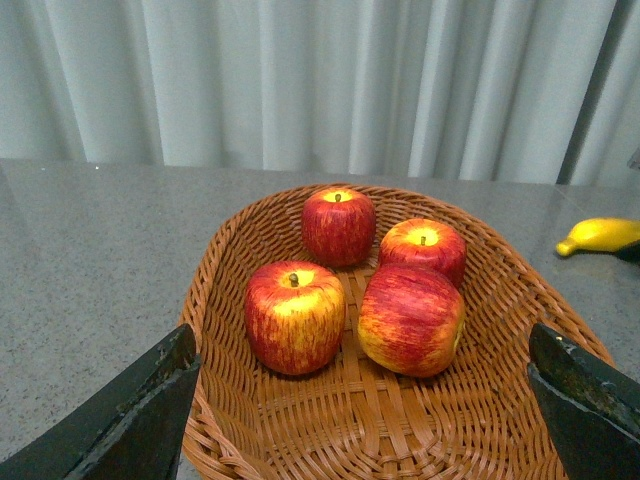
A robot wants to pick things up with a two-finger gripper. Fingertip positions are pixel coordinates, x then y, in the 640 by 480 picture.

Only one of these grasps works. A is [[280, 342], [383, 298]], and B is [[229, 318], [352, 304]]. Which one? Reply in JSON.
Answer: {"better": "B", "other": "finger_hits_object"}

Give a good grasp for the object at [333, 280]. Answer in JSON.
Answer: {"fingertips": [[232, 320], [352, 308]]}

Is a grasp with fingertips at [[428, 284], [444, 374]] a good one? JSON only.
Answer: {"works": true}

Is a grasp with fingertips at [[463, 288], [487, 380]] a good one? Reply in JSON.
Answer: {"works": false, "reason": "slips"}

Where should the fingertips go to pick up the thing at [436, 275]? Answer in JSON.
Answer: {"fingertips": [[355, 301], [474, 331]]}

